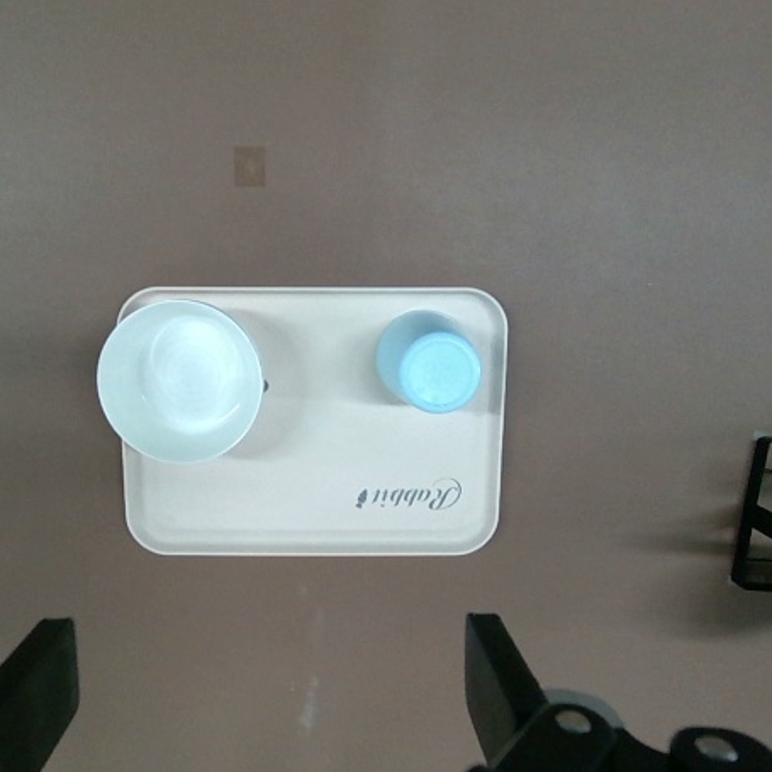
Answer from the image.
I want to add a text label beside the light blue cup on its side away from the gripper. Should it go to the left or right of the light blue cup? Right
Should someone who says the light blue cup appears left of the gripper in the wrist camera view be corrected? Yes
